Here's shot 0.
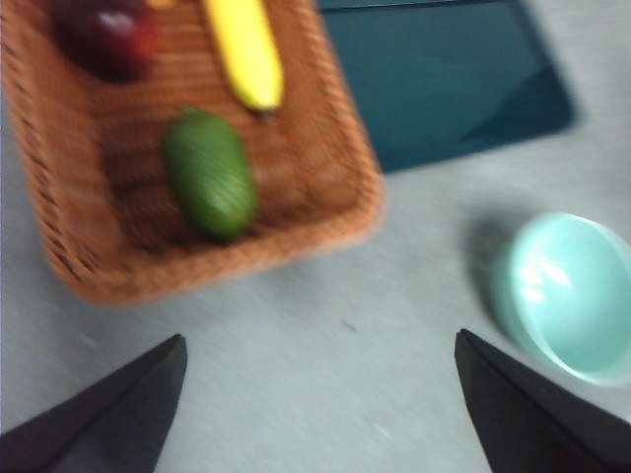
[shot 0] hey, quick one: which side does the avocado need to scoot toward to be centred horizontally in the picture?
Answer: right
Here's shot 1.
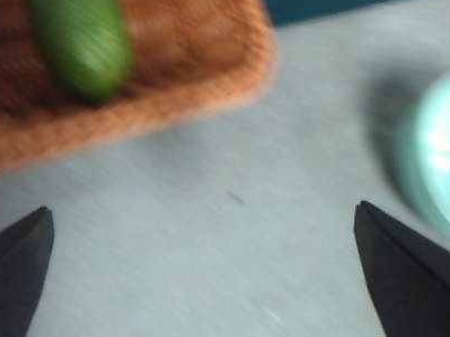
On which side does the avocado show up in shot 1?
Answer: left
